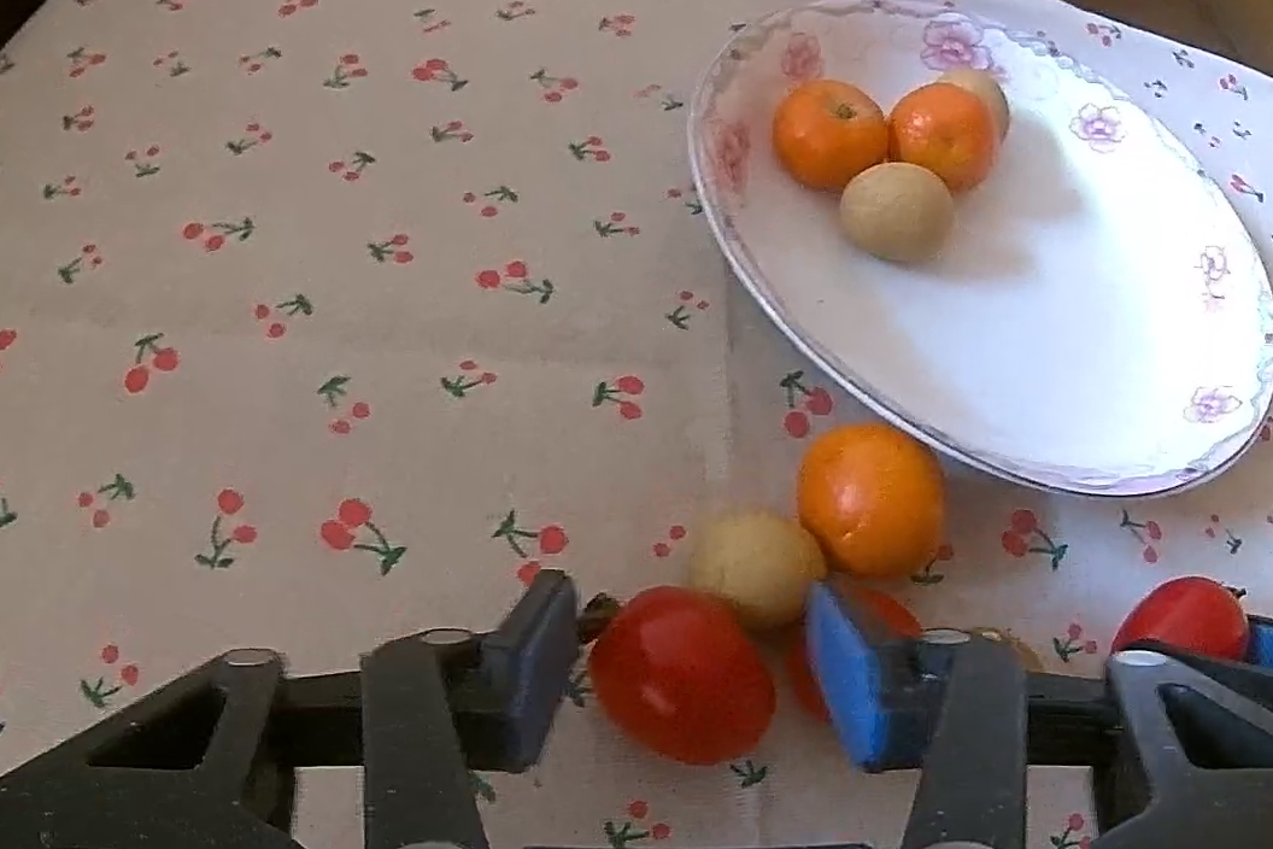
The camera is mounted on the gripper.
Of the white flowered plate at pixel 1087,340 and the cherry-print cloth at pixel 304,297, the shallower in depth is the cherry-print cloth.
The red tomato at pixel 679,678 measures 3 cm across.
